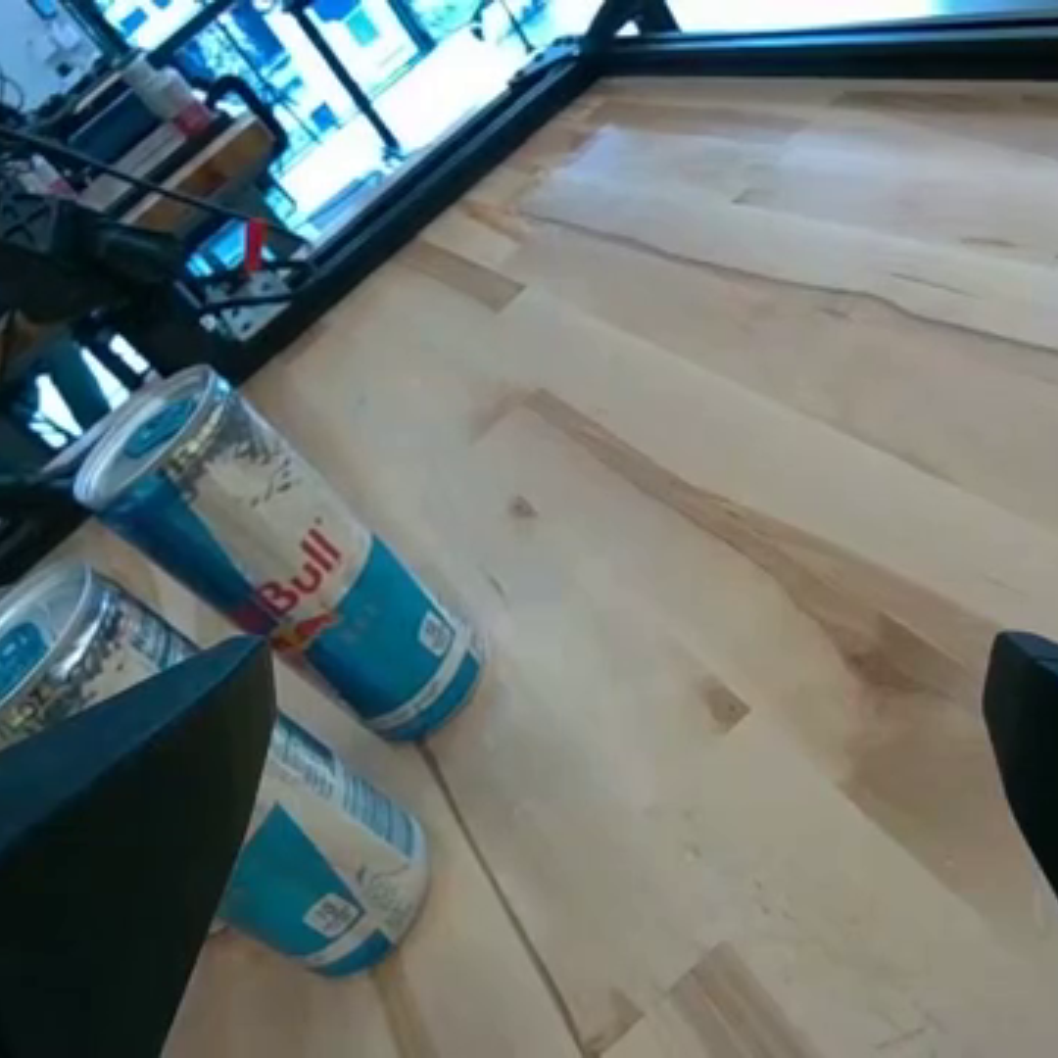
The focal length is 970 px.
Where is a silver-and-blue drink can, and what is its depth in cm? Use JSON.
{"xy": [198, 483], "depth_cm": 25.6}
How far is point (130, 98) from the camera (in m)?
2.107
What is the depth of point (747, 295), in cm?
41.2
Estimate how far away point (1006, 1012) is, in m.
0.187
